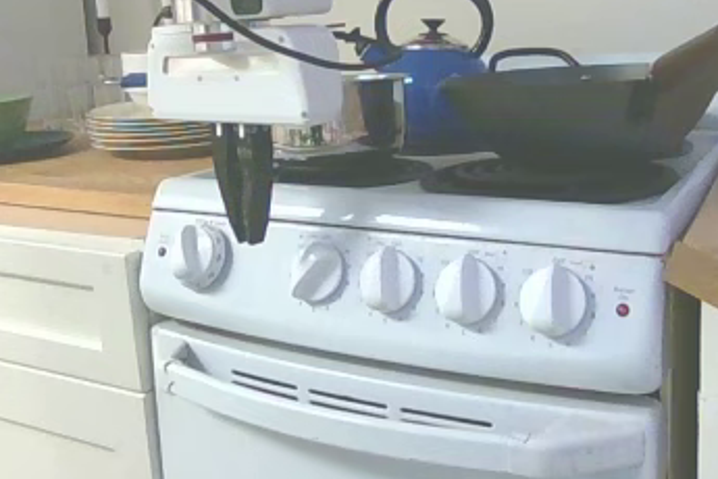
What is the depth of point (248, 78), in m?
0.624
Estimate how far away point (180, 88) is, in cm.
67.9
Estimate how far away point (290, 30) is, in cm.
58.5
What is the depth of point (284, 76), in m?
0.600
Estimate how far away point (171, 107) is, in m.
0.689
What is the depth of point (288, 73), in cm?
59.6
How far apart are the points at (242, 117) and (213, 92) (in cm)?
3.7
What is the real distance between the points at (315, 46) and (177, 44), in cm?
14.3
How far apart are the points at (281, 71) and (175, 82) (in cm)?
12.9
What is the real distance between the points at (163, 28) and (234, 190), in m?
0.158
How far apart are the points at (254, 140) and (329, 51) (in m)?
0.099
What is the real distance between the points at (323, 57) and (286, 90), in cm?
3.6
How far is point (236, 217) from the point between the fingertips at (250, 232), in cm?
1.8
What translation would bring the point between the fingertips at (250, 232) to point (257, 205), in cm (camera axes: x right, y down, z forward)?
0.8, -2.3, -1.3
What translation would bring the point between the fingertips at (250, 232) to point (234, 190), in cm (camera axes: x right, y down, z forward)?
-1.1, -3.5, -1.1
